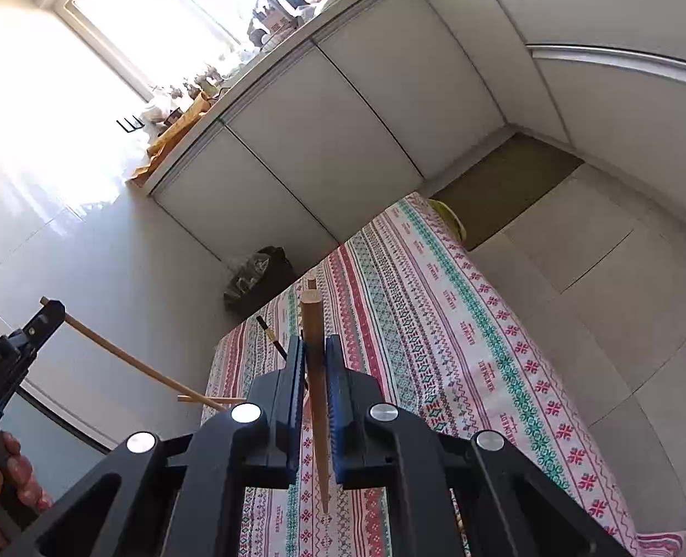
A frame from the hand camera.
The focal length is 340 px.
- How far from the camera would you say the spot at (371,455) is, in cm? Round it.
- About 7 cm from the camera.
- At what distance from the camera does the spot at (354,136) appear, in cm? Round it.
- 105 cm or so.
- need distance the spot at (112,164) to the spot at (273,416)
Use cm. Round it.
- My estimate is 129 cm.
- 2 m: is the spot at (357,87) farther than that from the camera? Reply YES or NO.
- NO
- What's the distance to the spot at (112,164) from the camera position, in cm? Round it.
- About 98 cm.
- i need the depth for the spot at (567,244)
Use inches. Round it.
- I'd estimate 28 in.
